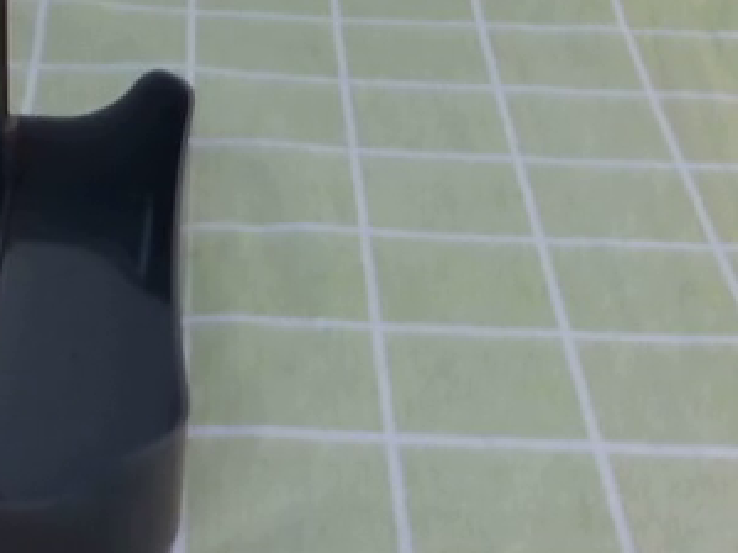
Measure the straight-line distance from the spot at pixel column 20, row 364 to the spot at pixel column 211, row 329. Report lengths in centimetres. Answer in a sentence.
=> The direct distance between the spot at pixel column 20, row 364 and the spot at pixel column 211, row 329 works out to 4.6 centimetres.
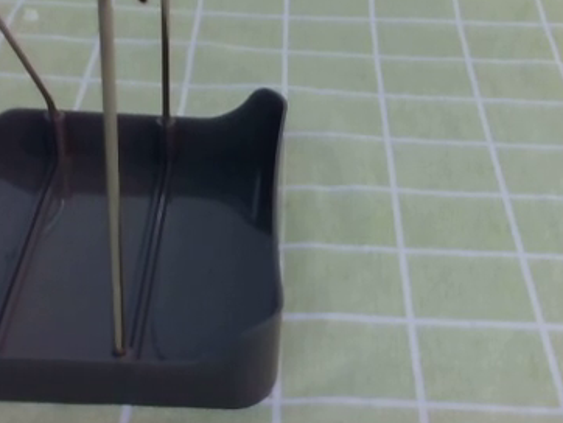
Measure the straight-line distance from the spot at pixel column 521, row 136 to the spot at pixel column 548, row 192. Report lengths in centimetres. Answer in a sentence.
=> The direct distance between the spot at pixel column 521, row 136 and the spot at pixel column 548, row 192 works out to 4.2 centimetres.
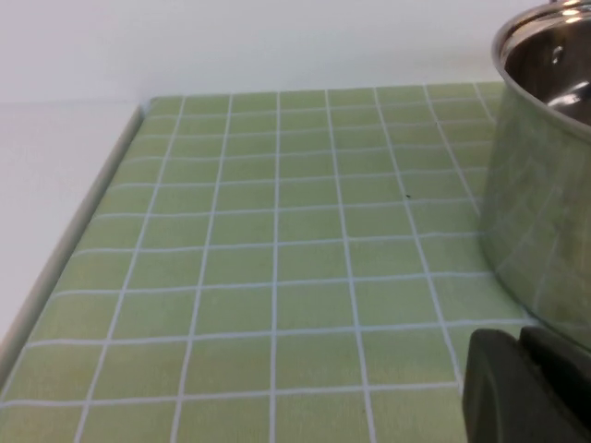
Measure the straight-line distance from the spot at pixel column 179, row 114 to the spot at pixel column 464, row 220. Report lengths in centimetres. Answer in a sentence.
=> The direct distance between the spot at pixel column 179, row 114 and the spot at pixel column 464, row 220 works out to 29.9 centimetres.
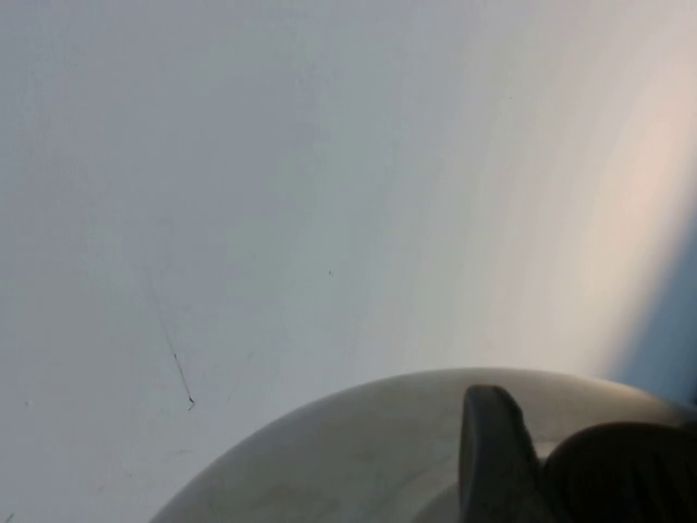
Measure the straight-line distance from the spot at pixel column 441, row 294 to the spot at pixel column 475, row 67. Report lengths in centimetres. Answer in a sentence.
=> The direct distance between the spot at pixel column 441, row 294 and the spot at pixel column 475, row 67 works out to 14.6 centimetres.
